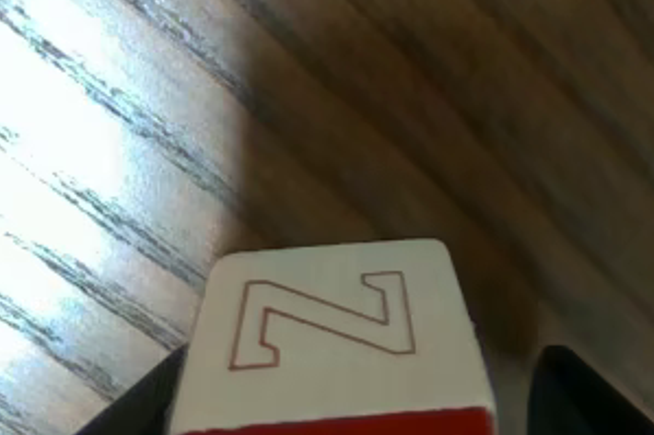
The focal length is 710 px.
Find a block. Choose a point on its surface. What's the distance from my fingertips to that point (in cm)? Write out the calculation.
Where the fingertips would meet: pixel (362, 383), depth ≈ 9.5 cm
Block: pixel (331, 422), depth ≈ 6.3 cm
Ahead = object depth - fingertip depth = 6.3 - 9.5 = -3.2 cm
Right of the fingertips ≈ -0.2 cm
Down from the fingertips ≈ -0.8 cm
Distance = √(ahead² + right² + down²) = √((-3.2)² + (-0.2)² + (-0.8)²) = 3.3 cm
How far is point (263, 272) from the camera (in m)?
0.085
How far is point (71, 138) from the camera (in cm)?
8.4
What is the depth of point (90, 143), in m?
0.085
